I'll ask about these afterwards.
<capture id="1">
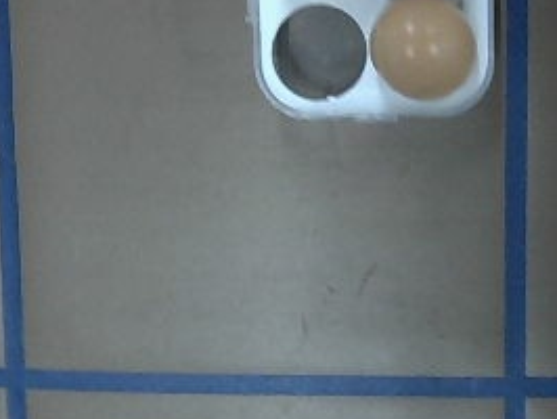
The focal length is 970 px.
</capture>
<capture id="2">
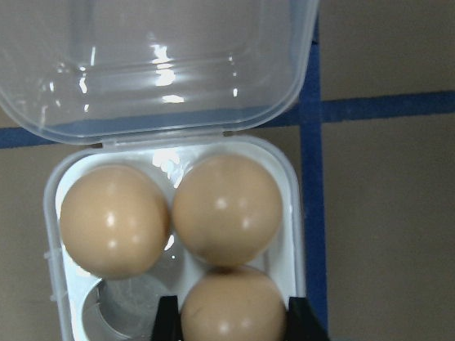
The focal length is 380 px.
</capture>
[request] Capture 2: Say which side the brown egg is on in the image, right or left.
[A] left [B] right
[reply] [A] left
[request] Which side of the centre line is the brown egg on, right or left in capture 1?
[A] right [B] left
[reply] [A] right
